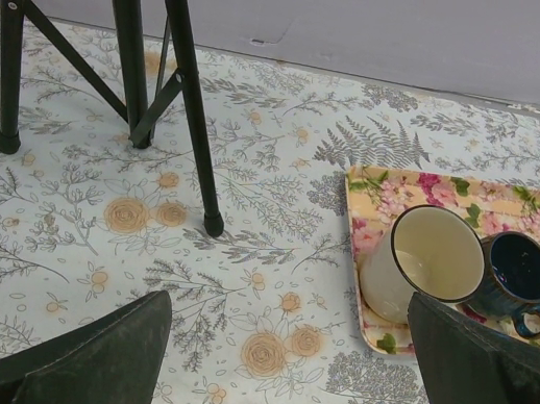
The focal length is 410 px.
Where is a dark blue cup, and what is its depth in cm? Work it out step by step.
Pixel: (518, 281)
Opposite edges: (510, 316), (528, 237)
Apparent span = √((528 - 510)² + (316 - 237)²) = 81 px
Physical span ≈ 8.2 cm
Depth = focal length · physical span / apparent span = 410 · 8.2 / 81 = 41.5 cm
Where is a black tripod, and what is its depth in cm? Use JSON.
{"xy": [11, 20], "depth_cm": 27.1}
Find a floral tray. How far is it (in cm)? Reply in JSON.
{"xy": [379, 193], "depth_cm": 46.7}
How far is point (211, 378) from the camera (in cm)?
34.1
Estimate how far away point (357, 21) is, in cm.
50.6
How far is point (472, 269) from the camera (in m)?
0.354
